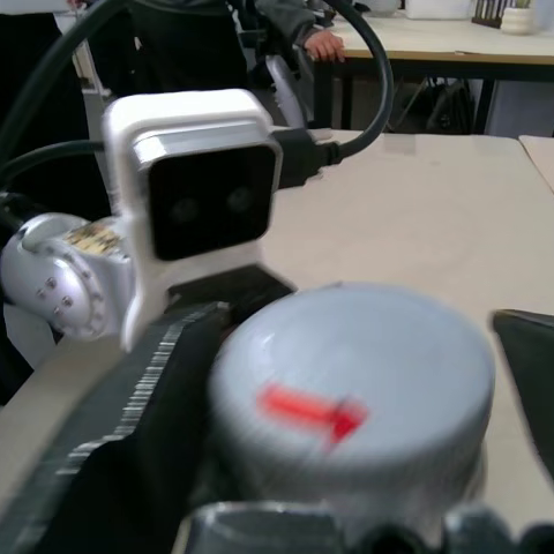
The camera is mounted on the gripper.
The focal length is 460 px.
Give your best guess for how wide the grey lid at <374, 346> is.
47 mm.

